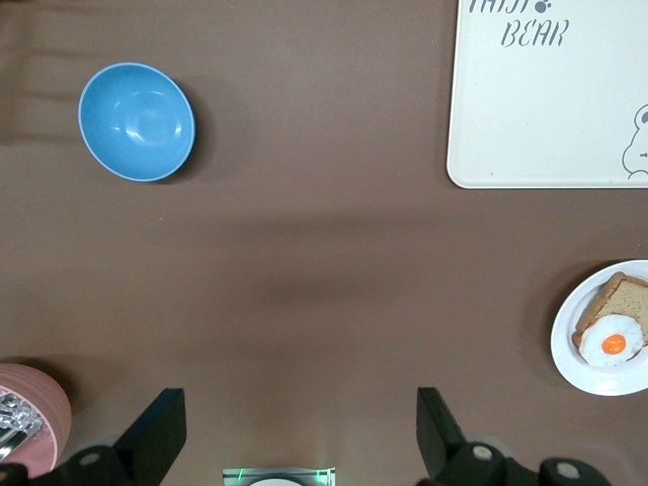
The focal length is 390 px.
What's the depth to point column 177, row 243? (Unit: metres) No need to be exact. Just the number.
0.55
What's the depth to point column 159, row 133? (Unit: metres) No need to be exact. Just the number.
0.50
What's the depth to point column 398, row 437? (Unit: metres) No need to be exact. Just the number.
0.65
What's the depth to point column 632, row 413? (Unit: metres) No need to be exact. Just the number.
0.65
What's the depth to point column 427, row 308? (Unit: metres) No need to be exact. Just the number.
0.59
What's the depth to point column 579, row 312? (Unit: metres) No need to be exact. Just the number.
0.58
